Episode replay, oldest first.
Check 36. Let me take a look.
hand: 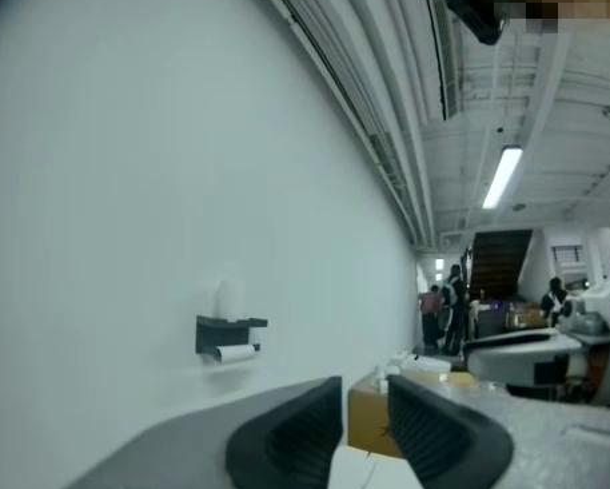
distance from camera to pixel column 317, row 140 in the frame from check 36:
3.6 feet
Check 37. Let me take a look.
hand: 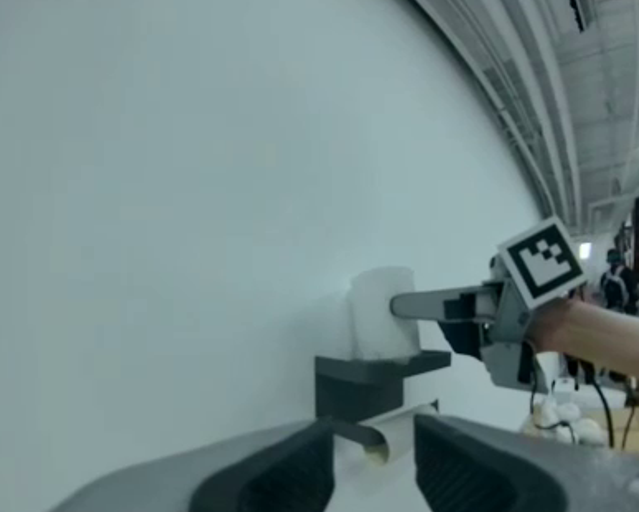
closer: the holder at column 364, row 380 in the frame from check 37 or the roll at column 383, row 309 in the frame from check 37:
the holder
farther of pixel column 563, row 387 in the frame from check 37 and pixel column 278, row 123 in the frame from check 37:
pixel column 563, row 387 in the frame from check 37
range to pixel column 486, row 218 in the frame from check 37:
2.5 feet
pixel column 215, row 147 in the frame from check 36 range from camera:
2.0 feet
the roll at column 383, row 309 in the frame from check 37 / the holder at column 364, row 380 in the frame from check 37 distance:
0.3 feet
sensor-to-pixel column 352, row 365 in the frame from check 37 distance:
0.7 feet
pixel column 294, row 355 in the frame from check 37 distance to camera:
0.8 feet
